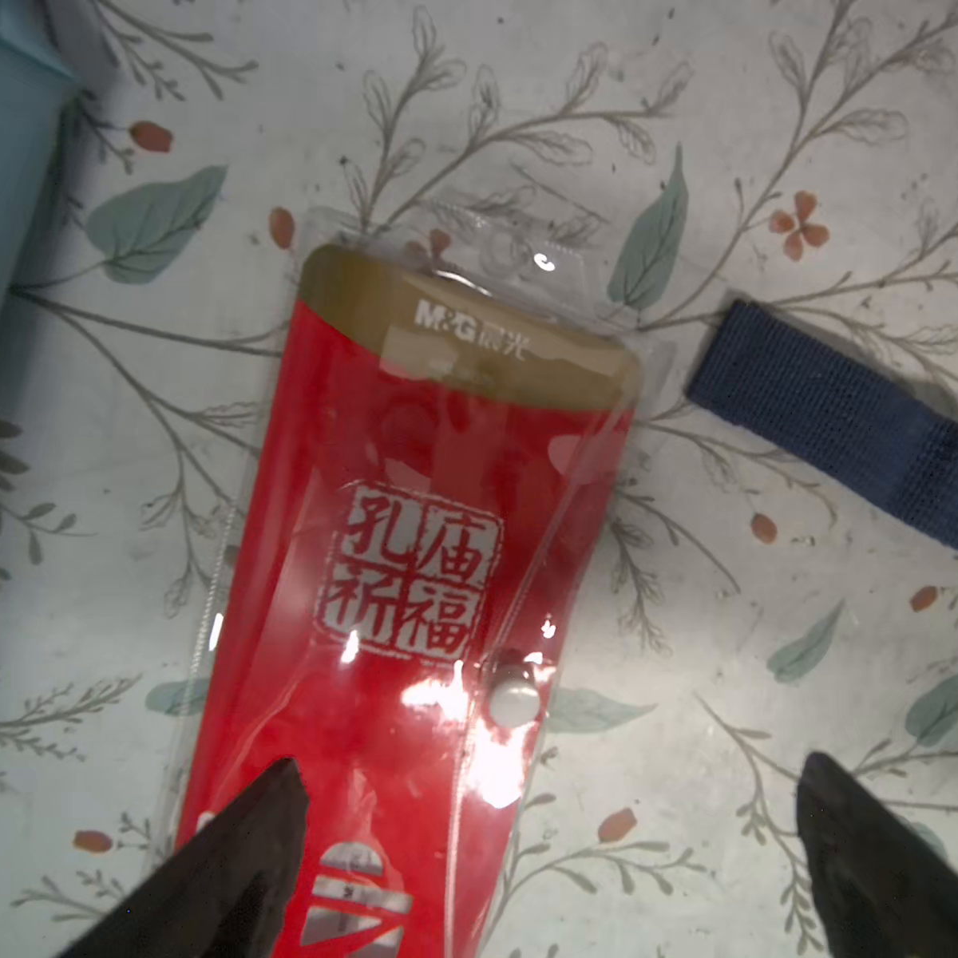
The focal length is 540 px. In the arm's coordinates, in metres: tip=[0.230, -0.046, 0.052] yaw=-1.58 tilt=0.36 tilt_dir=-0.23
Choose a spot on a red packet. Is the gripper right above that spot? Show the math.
Red packet: at (412, 513)
Going straight down, the gripper lands at: (529, 687)
Offset right in the picture ≈ -0.026 m
Offset up in the picture ≈ 0.040 m
Picture right, in the arm's axes = (cos(yaw), sin(yaw)) = (cos(-1.58), sin(-1.58)) = (-0.009, -1.000)
Picture up, in the arm's axes = (-sin(yaw), cos(yaw)) = (1.000, -0.009)
Move = offset right · picture right + offset up · picture up = -0.026 · (-0.009, -1.000) + 0.040 · (1.000, -0.009) = (0.040, 0.026) m
New position = tip + move = (0.230, -0.046) + (0.040, 0.026) = (0.270, -0.020) m
Length of the move = √(0.040² + 0.026²) = 0.048 m
Lined up (within 0.02 m)? 0.048 ≥ 0.02, so no
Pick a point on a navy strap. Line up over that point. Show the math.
Navy strap: at (859, 432)
Going straight down, the gripper lands at: (529, 687)
Offset right in the picture ≈ 0.078 m
Offset up in the picture ≈ 0.057 m
Picture right, in the arm's axes = (cos(yaw), sin(yaw)) = (cos(-1.58), sin(-1.58)) = (-0.009, -1.000)
Picture up, in the arm's axes = (-sin(yaw), cos(yaw)) = (1.000, -0.009)
Move = offset right · picture right + offset up · picture up = 0.078 · (-0.009, -1.000) + 0.057 · (1.000, -0.009) = (0.056, -0.079) m
New position = tip + move = (0.230, -0.046) + (0.056, -0.079) = (0.286, -0.125) m
Length of the move = √(0.056² + (-0.079)²) = 0.097 m
Lined up before the move (within 0.02 m)? 0.097 ≥ 0.02, so no
